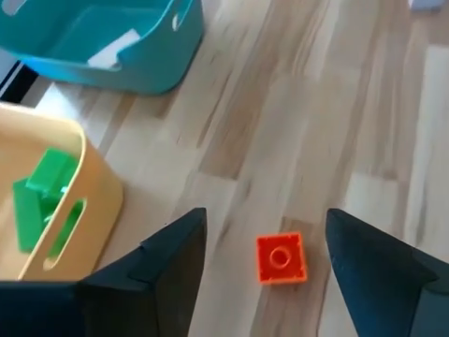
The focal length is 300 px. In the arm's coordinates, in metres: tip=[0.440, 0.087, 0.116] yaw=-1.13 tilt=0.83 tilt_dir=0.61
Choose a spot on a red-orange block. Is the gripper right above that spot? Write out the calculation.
Red-orange block: pixel (280, 257)
Where the gripper would land: (288, 270)
Gap right in the image ~ -0.006 m
Gap up in the image ~ 0.008 m
Image right, in the arm's axes = (cos(yaw), sin(yaw)) = (cos(-1.13), sin(-1.13)) = (0.427, -0.904)
Image up, in the arm's axes = (-sin(yaw), cos(yaw)) = (0.904, 0.427)
Move = gap right * image right + gap up * image up = -0.006 * (0.427, -0.904) + 0.008 * (0.904, 0.427) = (0.005, 0.009) m
Goal = tip + move = (0.440, 0.087) + (0.005, 0.009) = (0.445, 0.096) m
Distance to move = sqrt(0.005**2 + 0.009**2) = 0.010 m
Lined up (within 0.02 m)? 0.010 < 0.02, so yes
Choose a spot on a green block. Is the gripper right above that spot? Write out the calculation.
Green block: pixel (40, 196)
Where the gripper would land: (288, 270)
Gap right in the image ~ -0.196 m
Gap up in the image ~ 0.060 m
Image right, in the arm's axes = (cos(yaw), sin(yaw)) = (cos(-1.13), sin(-1.13)) = (0.427, -0.904)
Image up, in the arm's axes = (-sin(yaw), cos(yaw)) = (0.904, 0.427)
Move = gap right * image right + gap up * image up = -0.196 * (0.427, -0.904) + 0.060 * (0.904, 0.427) = (-0.029, 0.203) m
Goal = tip + move = (0.440, 0.087) + (-0.029, 0.203) = (0.411, 0.290) m
Distance to move = sqrt((-0.029)**2 + 0.203**2) = 0.205 m
Lined up (within 0.02 m)? 0.205 >= 0.02, so no
